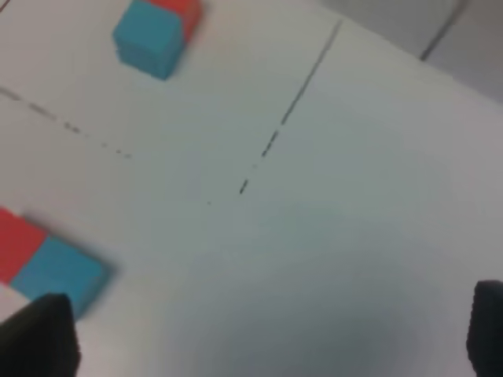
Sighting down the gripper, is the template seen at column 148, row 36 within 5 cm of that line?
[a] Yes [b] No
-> b
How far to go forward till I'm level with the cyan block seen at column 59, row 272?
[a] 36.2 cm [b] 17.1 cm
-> b
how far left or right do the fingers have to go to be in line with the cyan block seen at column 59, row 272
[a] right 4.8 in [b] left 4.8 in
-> b
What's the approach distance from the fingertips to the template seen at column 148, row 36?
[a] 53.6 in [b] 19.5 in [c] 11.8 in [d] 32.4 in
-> c
